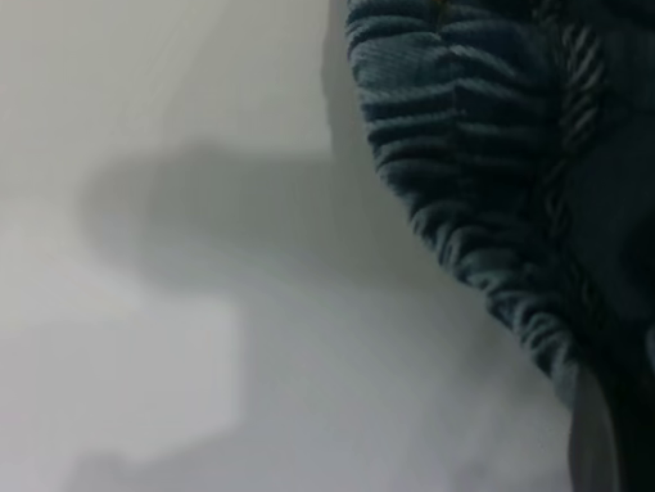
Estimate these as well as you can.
The distance from the camera to the spot at (x=217, y=195) is 17.9 centimeters.
Between the spot at (x=627, y=473) and the spot at (x=144, y=265), the lens is nearest to the spot at (x=627, y=473).
The scene depth at the spot at (x=44, y=328) is 17.5 centimeters.
Relative to the camera, the spot at (x=299, y=26) sits at a depth of 17.8 centimeters.
Along the camera's viewing axis, the spot at (x=308, y=17) is 17.8 centimeters out.
The spot at (x=299, y=26) and the spot at (x=217, y=195) sit about 4.3 centimeters from each other.
The camera is separated from the spot at (x=61, y=37) by 17.4 centimeters.
The real-world distance between the spot at (x=144, y=265) and the spot at (x=61, y=37) is approximately 5.3 centimeters.
